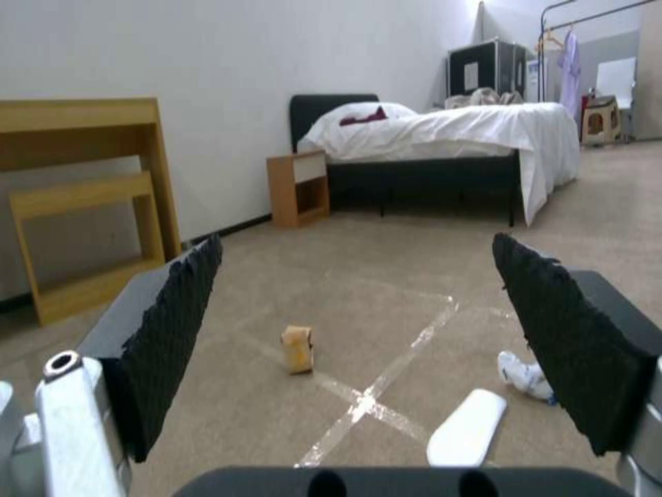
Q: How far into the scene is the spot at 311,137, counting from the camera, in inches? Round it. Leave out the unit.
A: 121
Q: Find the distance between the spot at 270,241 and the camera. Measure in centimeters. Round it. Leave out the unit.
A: 244
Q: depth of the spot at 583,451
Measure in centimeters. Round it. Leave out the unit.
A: 68
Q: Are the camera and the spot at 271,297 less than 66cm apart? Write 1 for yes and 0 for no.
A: 0
